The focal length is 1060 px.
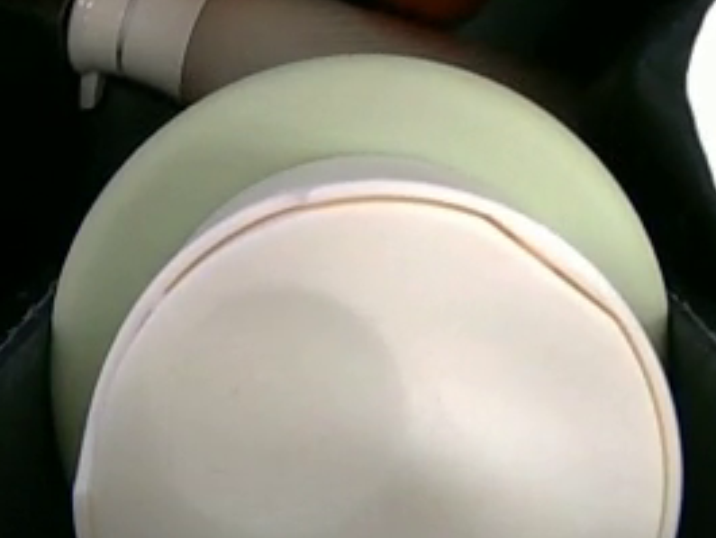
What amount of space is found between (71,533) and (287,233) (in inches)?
1.93

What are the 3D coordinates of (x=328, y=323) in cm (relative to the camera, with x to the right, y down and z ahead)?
(-0.2, 0.4, 8.4)

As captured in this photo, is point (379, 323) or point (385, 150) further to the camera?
point (385, 150)

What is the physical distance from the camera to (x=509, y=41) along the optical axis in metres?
0.389

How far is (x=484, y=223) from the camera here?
0.085m

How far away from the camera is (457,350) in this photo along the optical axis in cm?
8.5

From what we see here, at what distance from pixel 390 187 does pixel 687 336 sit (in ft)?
0.133

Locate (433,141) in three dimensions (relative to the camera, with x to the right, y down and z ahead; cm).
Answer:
(0.8, -1.3, 10.9)

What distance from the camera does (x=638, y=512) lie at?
87 mm

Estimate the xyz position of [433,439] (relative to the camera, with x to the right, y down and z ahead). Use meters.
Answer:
(0.006, 0.013, 0.085)

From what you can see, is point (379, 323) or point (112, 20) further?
point (112, 20)

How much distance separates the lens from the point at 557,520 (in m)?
0.086

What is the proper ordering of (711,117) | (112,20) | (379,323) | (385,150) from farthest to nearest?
1. (711,117)
2. (112,20)
3. (385,150)
4. (379,323)

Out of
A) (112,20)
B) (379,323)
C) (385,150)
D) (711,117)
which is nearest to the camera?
(379,323)

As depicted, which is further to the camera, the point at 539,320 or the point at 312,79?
the point at 312,79

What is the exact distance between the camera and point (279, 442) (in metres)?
0.085

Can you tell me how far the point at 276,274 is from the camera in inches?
3.32

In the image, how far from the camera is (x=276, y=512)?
0.086 metres

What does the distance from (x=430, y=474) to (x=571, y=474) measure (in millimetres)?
11

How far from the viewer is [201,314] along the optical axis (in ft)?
0.279

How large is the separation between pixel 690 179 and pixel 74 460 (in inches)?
3.23

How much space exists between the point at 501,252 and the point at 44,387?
4.9cm
